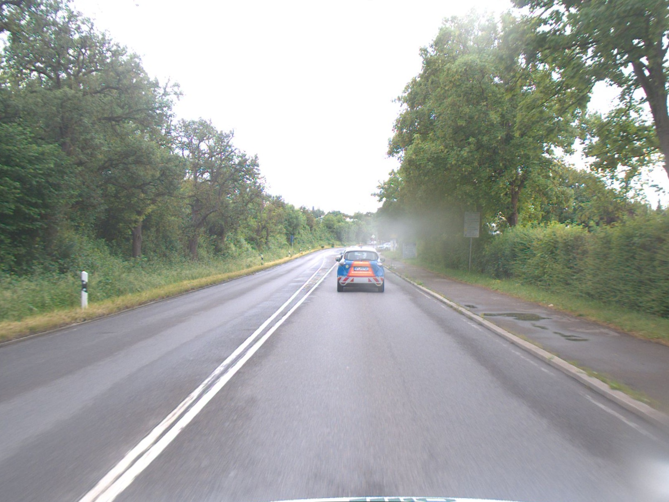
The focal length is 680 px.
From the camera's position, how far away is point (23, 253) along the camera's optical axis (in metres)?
21.8

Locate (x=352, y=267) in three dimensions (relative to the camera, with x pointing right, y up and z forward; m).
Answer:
(0.63, -0.53, 23.26)

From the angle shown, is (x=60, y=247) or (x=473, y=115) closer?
(x=60, y=247)

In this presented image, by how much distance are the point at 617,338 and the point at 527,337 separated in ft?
4.60

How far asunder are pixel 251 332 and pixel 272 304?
5.85m

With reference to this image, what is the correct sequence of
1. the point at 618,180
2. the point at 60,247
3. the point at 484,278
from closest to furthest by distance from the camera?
the point at 618,180
the point at 60,247
the point at 484,278

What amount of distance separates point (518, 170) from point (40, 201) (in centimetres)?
1891

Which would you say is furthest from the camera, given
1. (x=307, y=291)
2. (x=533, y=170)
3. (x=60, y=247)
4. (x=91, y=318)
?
(x=533, y=170)

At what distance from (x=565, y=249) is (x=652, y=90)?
630 cm

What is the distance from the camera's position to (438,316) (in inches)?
586

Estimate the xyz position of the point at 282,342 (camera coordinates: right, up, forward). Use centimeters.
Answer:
(-80, -136, 1058)

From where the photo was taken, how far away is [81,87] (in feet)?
80.3

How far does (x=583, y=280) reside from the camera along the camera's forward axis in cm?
1863

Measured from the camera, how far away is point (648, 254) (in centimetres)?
1462

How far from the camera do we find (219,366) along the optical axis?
843 centimetres

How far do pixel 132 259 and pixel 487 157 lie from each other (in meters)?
18.1

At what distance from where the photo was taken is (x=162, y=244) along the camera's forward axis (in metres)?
39.5

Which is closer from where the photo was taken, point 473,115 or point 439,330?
point 439,330

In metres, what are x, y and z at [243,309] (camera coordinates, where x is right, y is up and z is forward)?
(-2.20, -1.35, 16.48)

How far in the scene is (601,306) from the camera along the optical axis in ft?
50.4

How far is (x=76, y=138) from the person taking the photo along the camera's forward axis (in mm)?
25251

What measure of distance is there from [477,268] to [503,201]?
354 centimetres

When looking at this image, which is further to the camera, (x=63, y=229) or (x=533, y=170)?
(x=533, y=170)
